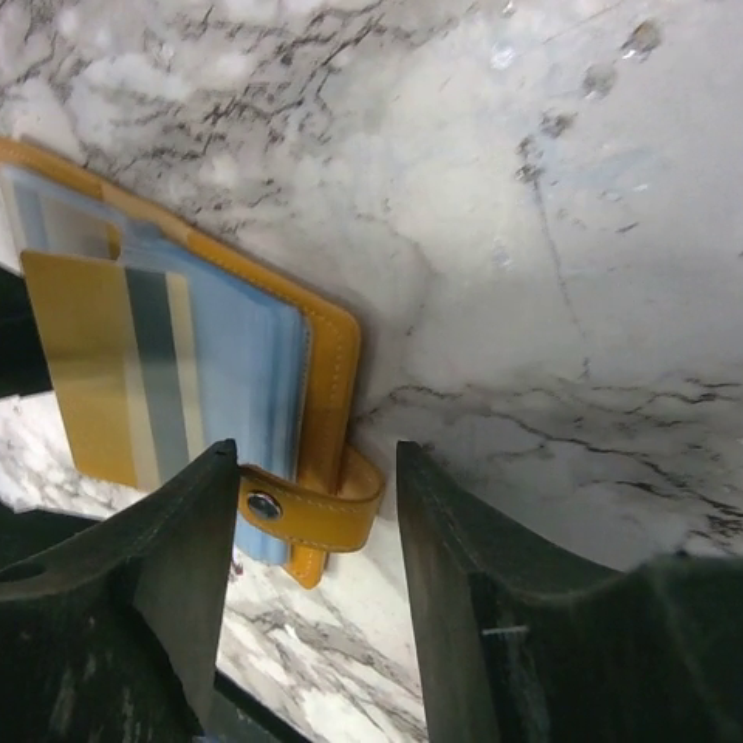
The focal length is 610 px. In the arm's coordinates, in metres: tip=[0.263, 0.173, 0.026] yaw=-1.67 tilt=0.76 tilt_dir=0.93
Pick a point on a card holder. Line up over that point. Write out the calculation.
Card holder: at (324, 514)
Where the gripper would land: (339, 439)
Error right in the picture: about 0.006 m, after correcting for the viewing angle (in raw pixels, the point is left of the landing spot)
Error up in the picture: about -0.012 m
Picture right, in the arm's axes = (cos(yaw), sin(yaw)) = (cos(-1.67), sin(-1.67)) = (-0.099, -0.995)
Picture up, in the arm's axes = (-sin(yaw), cos(yaw)) = (0.995, -0.099)
Move = error right * picture right + error up * picture up = 0.006 * (-0.099, -0.995) + (-0.012) * (0.995, -0.099) = (-0.013, -0.005) m
Goal = tip + move = (0.263, 0.173) + (-0.013, -0.005) = (0.250, 0.168) m
Distance to move = sqrt((-0.013)^2 + (-0.005)^2) = 0.014 m
Lined up already (within 0.02 m)? 0.014 < 0.02, so yes
